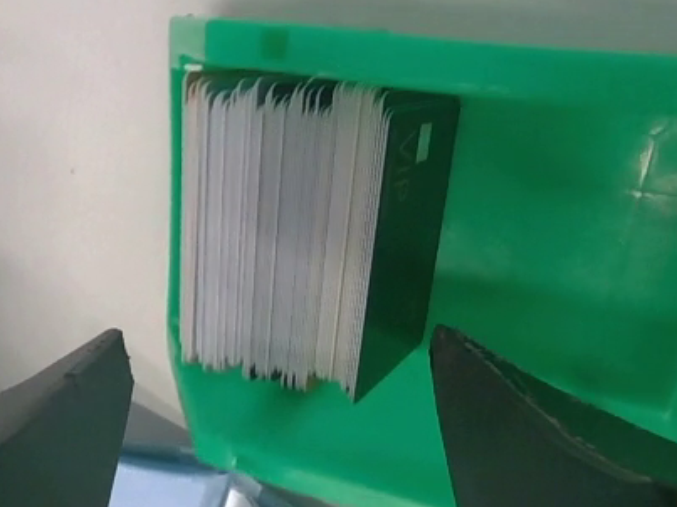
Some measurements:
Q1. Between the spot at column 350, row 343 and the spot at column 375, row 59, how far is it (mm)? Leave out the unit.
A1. 80

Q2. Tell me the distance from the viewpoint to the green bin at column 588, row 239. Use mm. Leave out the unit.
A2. 213

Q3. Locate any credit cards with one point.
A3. column 283, row 235

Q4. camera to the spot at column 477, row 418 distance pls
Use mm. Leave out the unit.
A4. 117

